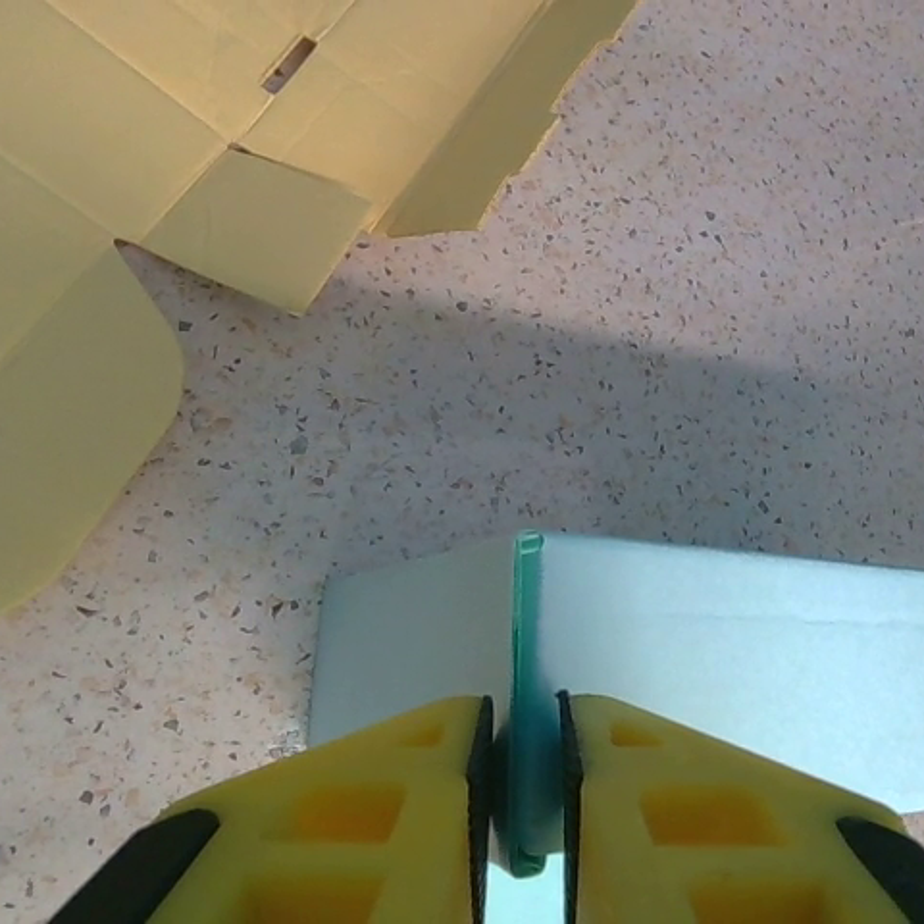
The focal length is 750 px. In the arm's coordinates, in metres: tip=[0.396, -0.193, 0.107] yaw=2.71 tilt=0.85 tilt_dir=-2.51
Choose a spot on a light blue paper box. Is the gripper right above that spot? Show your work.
Light blue paper box: at (923, 692)
Spot straight below the gripper: (524, 736)
Error right in the picture ~ 0.077 m
Error up in the picture ~ 0.003 m
Picture right, in the arm's axes = (cos(yaw), sin(yaw)) = (cos(2.71), sin(2.71)) = (-0.908, 0.418)
Picture up, in the arm's axes = (-sin(yaw), cos(yaw)) = (-0.418, -0.908)
Move = error right * picture right + error up * picture up = 0.077 * (-0.908, 0.418) + 0.003 * (-0.418, -0.908) = (-0.071, 0.029) m
New position = tip + move = (0.396, -0.193) + (-0.071, 0.029) = (0.325, -0.164) m
Distance to move = sqrt((-0.071)**2 + 0.029**2) = 0.077 m
Lined up (within 0.02 m)? 0.077 >= 0.02, so no
